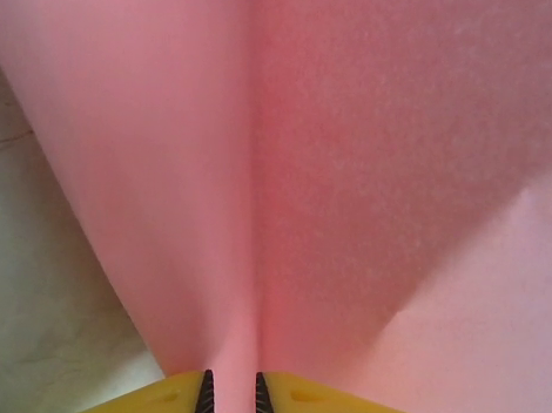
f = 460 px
The depth at the point at [305, 140] is 9.9 cm.
The depth at the point at [451, 310] is 11.9 cm.
The depth at the point at [371, 207] is 10.5 cm.
